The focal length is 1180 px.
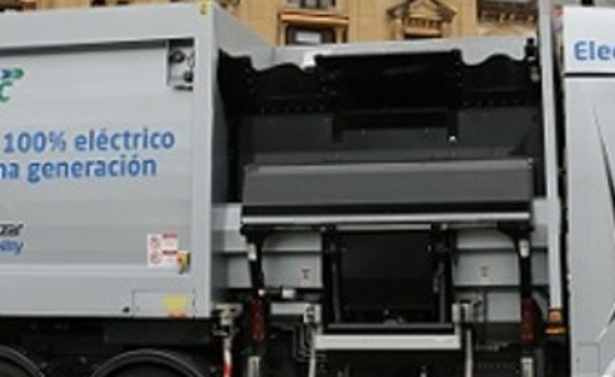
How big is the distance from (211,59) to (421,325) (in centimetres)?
271

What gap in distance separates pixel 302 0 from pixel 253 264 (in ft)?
105

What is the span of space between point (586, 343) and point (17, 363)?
4.64 meters

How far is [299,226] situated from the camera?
370 inches

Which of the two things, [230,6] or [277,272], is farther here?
[230,6]

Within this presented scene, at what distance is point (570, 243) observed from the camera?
895cm

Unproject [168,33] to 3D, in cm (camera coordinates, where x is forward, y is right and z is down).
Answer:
(968, -114, -127)

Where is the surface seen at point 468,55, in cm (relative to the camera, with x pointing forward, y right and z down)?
(946, 130, -107)

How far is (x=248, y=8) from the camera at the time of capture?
3951cm

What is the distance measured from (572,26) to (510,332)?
8.00 feet

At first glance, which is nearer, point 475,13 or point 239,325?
point 239,325

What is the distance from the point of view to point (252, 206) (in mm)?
9528

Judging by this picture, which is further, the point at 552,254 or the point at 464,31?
the point at 464,31

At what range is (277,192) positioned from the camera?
9504 millimetres

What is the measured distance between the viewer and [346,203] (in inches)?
368

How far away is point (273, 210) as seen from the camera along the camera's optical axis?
9470 millimetres

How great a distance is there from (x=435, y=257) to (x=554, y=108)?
1.48 m

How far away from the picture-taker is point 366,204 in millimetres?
9318

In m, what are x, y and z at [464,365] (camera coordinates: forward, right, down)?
(9.35, 1.23, 1.37)

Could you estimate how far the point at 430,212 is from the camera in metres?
9.18

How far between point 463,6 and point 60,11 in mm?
33692
